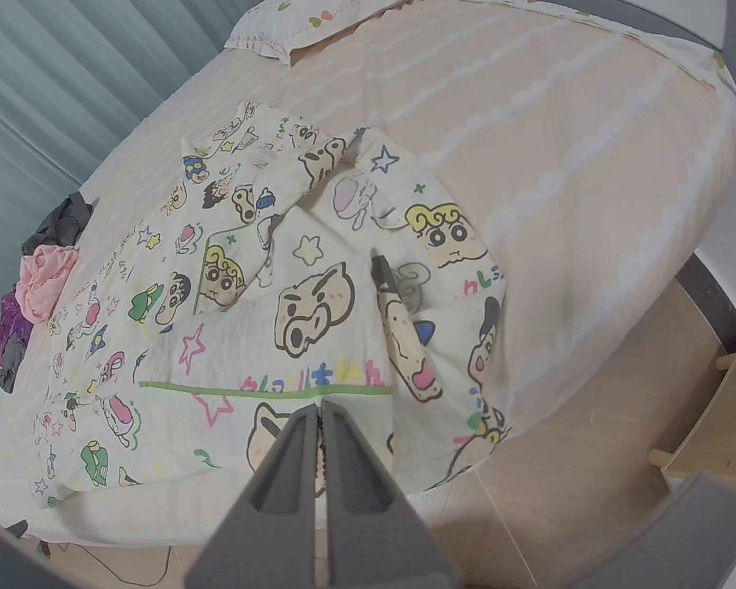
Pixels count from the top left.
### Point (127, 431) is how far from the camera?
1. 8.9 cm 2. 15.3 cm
2.

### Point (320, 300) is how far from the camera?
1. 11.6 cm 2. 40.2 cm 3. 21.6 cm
1.

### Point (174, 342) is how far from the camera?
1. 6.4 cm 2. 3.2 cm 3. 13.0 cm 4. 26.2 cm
3.

